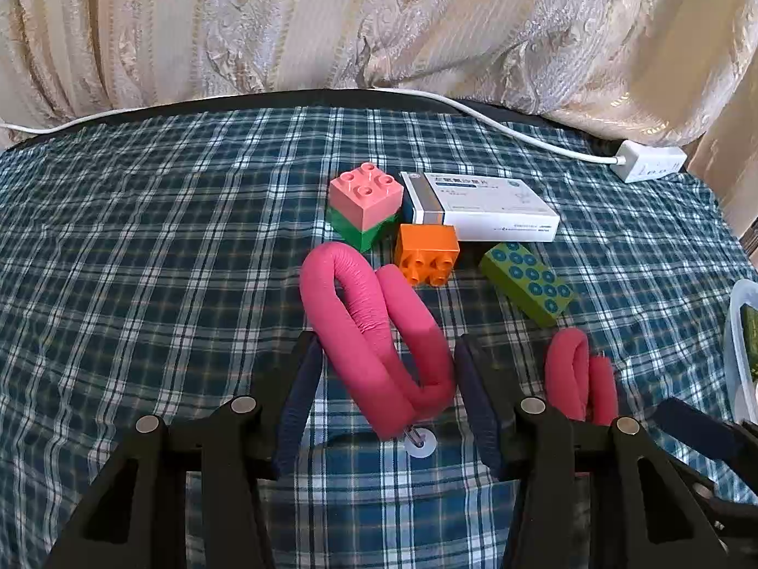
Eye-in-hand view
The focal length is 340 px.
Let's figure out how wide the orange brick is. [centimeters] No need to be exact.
3 cm

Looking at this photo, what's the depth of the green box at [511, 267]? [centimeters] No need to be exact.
19 cm

